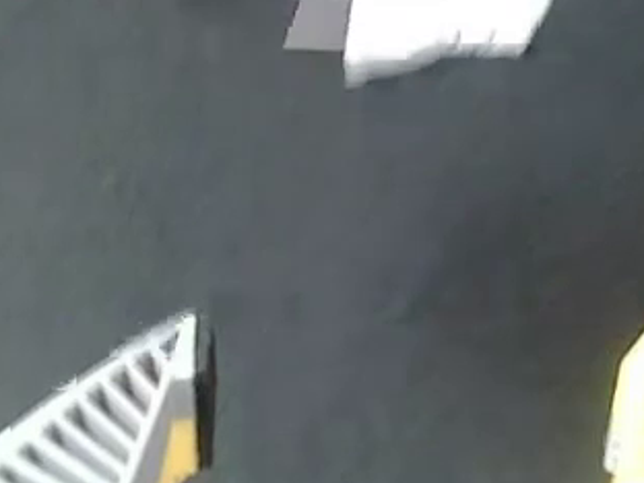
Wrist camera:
Need depth of the spot at pixel x=519, y=389 from the camera. -> 7.4 in
Looking at this photo, what's the depth of the spot at pixel x=397, y=223? -> 7.7 in
dist the spot at pixel x=358, y=157 to the spot at pixel x=347, y=461? -> 2.5 in
Between the spot at pixel x=519, y=389 and the spot at pixel x=397, y=223, what's the distance? -> 1.6 in
Give the depth of the spot at pixel x=347, y=461 relative to the camera. -> 7.6 in
Straight-line distance, the spot at pixel x=403, y=349 to the spot at pixel x=405, y=372? -> 0.2 in
